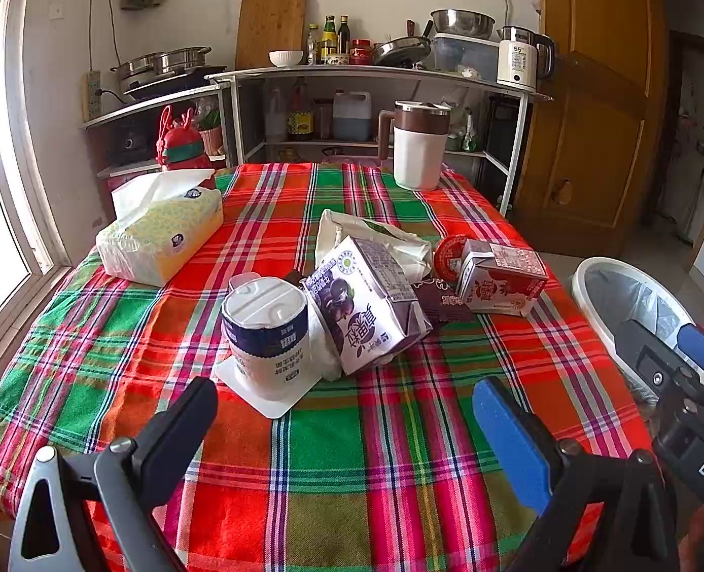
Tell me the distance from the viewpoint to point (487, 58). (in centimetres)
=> 89.2 centimetres
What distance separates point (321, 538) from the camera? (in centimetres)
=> 11.7 centimetres
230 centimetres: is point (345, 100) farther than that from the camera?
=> No
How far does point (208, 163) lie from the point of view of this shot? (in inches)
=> 15.0 inches
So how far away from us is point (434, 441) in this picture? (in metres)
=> 0.163 metres
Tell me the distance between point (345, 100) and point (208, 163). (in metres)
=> 0.955 metres
